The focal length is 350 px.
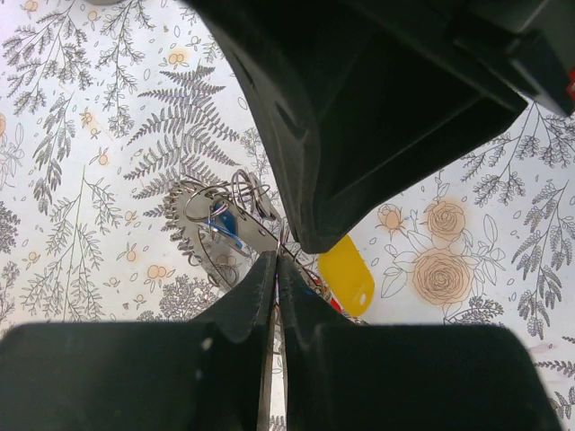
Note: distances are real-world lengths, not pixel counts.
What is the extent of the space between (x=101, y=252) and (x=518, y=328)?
1.074 feet

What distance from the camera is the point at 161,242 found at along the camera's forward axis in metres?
0.291

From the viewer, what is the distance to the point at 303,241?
12.1 cm

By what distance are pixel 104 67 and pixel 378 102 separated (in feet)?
1.018

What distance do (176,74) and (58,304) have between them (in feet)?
0.734

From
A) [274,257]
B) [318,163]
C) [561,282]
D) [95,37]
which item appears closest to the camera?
[318,163]

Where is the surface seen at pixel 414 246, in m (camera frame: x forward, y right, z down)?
(0.257, 0.098, 0.020)

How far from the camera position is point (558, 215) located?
0.243m

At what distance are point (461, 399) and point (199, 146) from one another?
28.4cm

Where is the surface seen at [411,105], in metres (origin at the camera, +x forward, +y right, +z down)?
(0.085, 0.032, -0.027)

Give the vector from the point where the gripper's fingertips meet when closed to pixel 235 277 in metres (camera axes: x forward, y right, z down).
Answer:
(0.128, -0.034, 0.028)

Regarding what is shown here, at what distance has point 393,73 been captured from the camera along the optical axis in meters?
0.077

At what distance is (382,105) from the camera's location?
84mm

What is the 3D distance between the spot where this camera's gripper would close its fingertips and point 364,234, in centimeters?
13.2

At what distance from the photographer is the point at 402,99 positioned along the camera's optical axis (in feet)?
0.278

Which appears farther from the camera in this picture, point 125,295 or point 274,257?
point 125,295

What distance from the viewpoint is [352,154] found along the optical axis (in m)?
0.093

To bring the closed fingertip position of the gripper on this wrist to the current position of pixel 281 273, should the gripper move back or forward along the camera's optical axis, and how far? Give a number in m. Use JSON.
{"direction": "back", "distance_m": 0.031}

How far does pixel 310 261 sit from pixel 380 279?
5.3 cm

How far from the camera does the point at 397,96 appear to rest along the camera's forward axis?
0.274 feet

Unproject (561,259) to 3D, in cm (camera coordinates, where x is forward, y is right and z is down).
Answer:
(24.1, 19.4, 2.8)

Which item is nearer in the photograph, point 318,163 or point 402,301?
point 318,163

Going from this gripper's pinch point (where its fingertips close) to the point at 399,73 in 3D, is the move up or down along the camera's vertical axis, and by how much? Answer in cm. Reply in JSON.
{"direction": "up", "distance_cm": 5.0}

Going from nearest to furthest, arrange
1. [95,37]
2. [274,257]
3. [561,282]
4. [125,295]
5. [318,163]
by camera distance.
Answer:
[318,163] → [274,257] → [561,282] → [125,295] → [95,37]

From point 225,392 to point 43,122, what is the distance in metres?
0.365

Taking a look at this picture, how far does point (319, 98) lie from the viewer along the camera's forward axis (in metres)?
0.058

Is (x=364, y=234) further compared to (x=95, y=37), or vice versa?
(x=95, y=37)
